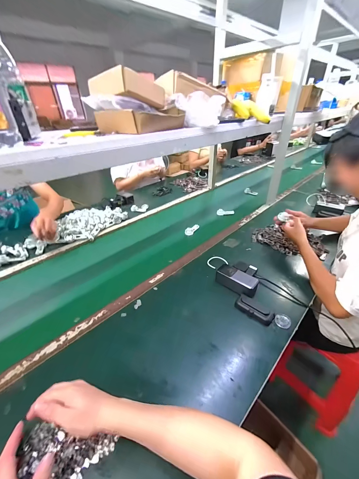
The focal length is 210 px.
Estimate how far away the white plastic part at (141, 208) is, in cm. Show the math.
Edges: (130, 209), (148, 208)
Actual span ~ 10.4 cm
Span in the image = sqrt((148 - 130)**2 + (209 - 208)**2) = 18 px
Depth = focal length * actual span / span in the image = 210 * 10.4 / 18 = 121.3 cm
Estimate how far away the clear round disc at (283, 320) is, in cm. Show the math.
Edges: (274, 321), (291, 321)
Actual span ~ 4.6 cm
Span in the image = 291 - 274 = 17 px
Depth = focal length * actual span / span in the image = 210 * 4.6 / 17 = 56.8 cm
